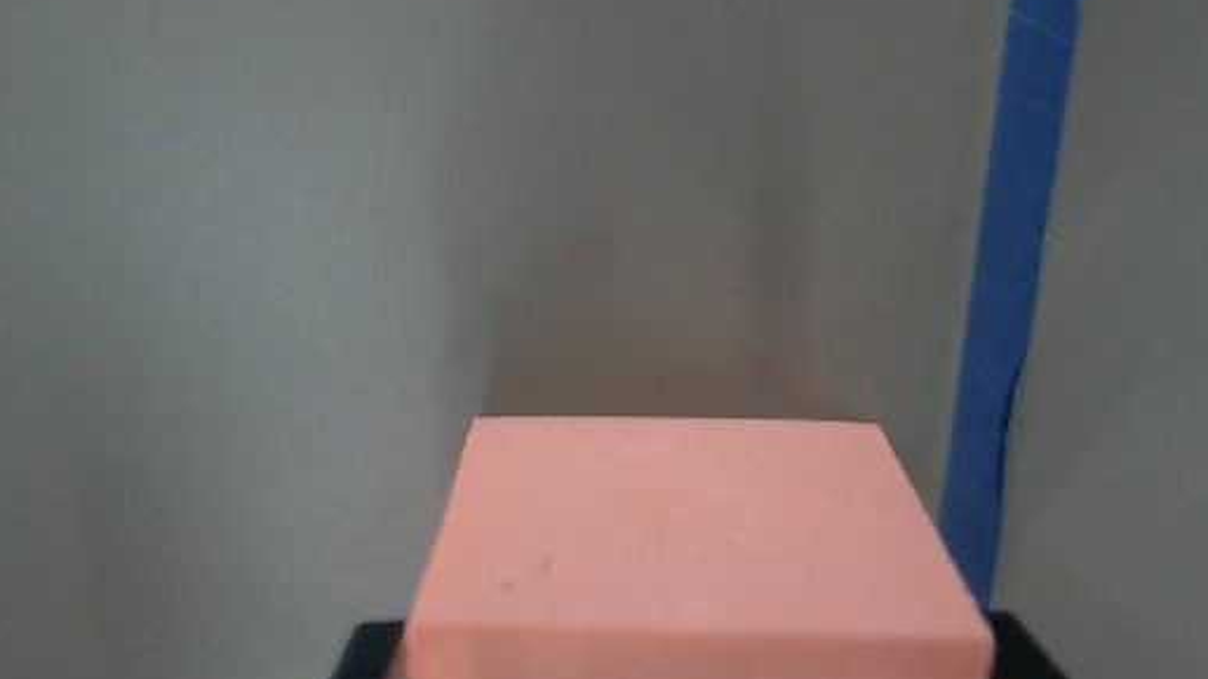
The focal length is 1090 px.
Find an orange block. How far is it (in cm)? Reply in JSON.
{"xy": [680, 621], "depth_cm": 11.2}
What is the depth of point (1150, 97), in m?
0.157
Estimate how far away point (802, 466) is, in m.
0.151
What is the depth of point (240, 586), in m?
0.180
